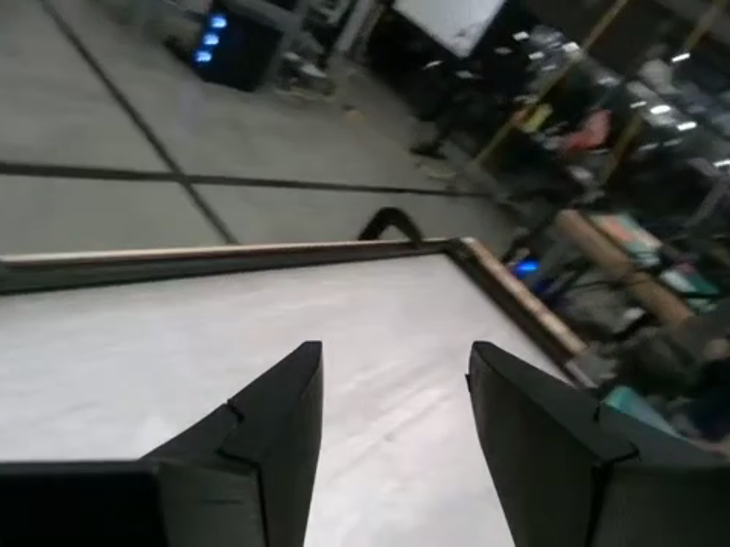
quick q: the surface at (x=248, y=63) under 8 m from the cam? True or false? true
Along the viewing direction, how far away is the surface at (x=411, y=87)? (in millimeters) 5493
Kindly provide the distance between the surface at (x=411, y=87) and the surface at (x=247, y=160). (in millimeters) 3307
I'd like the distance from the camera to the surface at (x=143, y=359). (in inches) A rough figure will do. 15
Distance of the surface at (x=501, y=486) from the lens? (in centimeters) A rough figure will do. 9
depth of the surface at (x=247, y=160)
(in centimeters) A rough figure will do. 275
